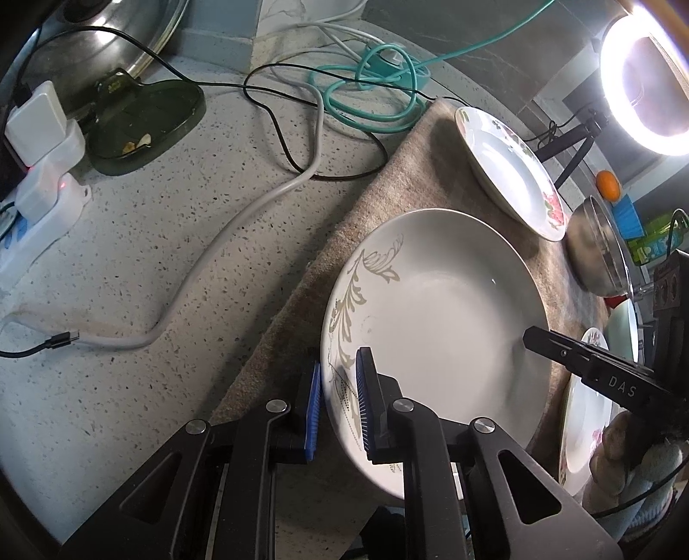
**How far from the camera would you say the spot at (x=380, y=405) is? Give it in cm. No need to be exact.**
From the lens, the spot at (x=380, y=405) is about 8cm away.

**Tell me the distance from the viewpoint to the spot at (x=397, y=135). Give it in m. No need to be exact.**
The spot at (x=397, y=135) lies at roughly 0.25m from the camera.

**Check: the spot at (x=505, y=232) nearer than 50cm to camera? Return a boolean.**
True

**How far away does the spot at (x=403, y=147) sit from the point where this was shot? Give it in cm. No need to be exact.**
Seen from the camera, the spot at (x=403, y=147) lies at a depth of 20cm.

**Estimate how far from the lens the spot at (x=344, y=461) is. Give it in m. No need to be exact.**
The spot at (x=344, y=461) sits 0.13m from the camera.

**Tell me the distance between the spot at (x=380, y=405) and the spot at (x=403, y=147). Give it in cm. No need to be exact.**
As the crow flies, the spot at (x=380, y=405) to the spot at (x=403, y=147) is 20cm.

